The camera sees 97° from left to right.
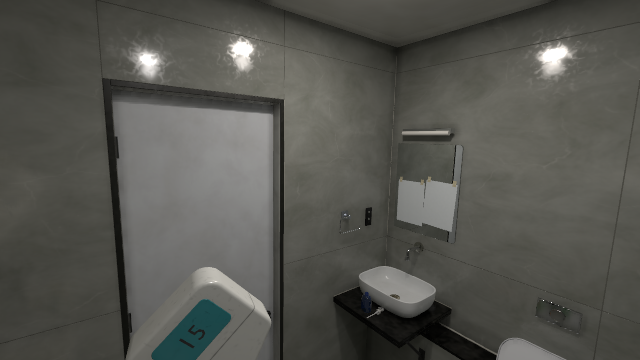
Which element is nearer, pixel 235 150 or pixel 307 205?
pixel 235 150

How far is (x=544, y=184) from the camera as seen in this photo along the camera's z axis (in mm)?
1398

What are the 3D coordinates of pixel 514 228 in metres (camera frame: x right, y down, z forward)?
(1.025, 0.256, 1.513)

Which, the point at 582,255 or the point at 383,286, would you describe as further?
the point at 383,286

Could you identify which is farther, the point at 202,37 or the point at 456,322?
the point at 456,322

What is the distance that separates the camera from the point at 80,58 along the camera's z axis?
3.361 feet

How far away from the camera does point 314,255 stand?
179.3 cm

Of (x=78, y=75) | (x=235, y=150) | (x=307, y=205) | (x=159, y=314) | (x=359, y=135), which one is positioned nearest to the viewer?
(x=159, y=314)

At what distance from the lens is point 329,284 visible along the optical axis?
1902 mm

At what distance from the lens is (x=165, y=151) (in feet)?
4.232

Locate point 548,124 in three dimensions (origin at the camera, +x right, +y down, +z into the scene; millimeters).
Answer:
(1090, -265, 1370)

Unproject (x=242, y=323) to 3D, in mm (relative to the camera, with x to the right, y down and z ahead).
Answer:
(-146, 271, 542)

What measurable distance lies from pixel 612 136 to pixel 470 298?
1.084 meters

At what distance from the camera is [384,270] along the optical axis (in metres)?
2.119

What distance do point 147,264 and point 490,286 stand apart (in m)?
1.794

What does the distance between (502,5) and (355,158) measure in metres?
1.082

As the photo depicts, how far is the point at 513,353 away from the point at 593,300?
1.451 ft

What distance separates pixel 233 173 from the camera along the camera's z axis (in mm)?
1492

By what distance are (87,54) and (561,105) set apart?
6.492ft

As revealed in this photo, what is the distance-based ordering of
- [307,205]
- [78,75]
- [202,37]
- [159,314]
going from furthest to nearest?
1. [307,205]
2. [202,37]
3. [78,75]
4. [159,314]

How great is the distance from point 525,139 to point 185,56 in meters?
1.658

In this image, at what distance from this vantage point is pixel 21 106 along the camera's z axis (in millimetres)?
951

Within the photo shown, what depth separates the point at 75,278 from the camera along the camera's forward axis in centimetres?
109.1
